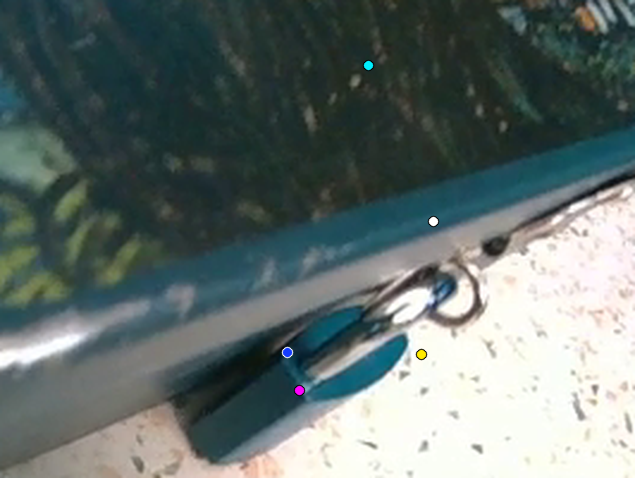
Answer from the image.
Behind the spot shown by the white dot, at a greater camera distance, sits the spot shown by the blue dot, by 1.5 inches.
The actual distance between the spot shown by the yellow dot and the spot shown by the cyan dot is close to 4.2 inches.
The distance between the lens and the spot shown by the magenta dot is 4.5 inches.
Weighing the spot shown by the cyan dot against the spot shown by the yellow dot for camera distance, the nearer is the spot shown by the cyan dot.
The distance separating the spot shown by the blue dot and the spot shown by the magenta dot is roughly 0.2 inches.
